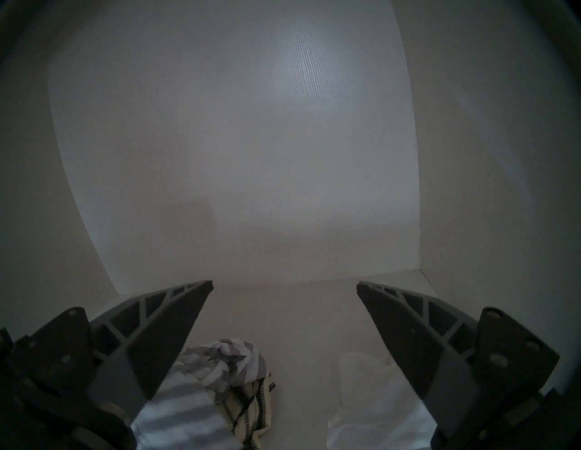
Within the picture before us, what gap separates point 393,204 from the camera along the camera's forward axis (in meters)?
0.455

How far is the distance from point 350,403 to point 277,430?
102 millimetres

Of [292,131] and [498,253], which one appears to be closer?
[498,253]

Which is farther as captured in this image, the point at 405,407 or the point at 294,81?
the point at 294,81

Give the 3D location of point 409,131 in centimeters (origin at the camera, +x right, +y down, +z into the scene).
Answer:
(23.5, -17.2, 40.0)

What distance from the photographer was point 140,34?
1.304ft

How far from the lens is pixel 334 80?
39.0 centimetres

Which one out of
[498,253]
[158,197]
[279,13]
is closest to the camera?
[498,253]

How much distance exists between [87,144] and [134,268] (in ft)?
1.271

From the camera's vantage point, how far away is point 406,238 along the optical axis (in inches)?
18.79

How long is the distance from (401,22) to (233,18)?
317 millimetres

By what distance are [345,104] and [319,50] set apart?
11.1cm

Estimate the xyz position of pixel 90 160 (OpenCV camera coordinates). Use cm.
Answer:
(-54.9, -16.9, 53.1)

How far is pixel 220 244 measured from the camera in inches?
21.89

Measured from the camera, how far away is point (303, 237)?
0.514 m

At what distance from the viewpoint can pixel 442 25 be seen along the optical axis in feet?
0.733

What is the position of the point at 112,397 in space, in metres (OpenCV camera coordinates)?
(-0.049, 0.049, 0.046)

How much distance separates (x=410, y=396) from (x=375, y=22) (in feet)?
1.955

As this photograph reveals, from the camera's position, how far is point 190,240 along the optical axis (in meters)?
0.566

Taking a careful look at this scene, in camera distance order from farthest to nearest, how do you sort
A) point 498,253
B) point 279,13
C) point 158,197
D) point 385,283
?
point 158,197, point 385,283, point 279,13, point 498,253

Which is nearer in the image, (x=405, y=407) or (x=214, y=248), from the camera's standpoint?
(x=405, y=407)

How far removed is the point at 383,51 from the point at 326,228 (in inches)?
14.51

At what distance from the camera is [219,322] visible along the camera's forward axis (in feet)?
1.576
